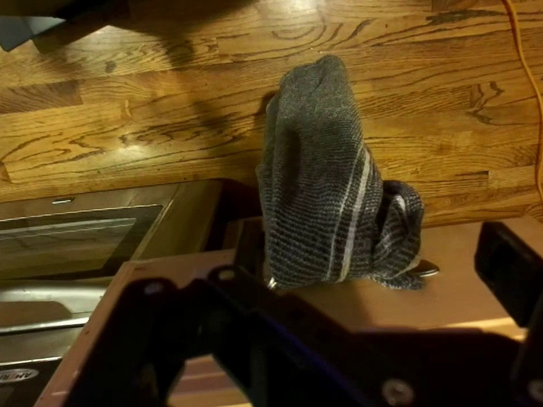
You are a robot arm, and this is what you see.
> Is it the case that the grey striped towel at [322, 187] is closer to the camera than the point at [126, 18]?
Yes
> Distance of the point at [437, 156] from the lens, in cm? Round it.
108
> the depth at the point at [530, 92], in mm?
1030
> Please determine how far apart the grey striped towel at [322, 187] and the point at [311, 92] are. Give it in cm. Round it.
20
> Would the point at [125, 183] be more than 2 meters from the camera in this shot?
No
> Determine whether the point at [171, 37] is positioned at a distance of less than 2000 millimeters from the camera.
Yes
